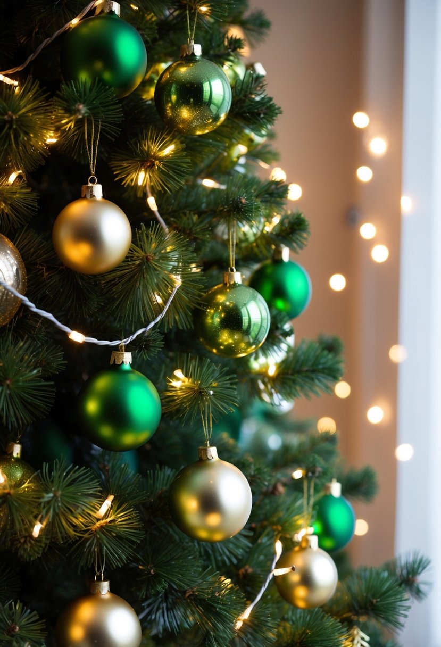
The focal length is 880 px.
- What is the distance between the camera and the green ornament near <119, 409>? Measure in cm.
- 70.0 cm
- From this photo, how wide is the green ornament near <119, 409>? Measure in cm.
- 6.8 cm
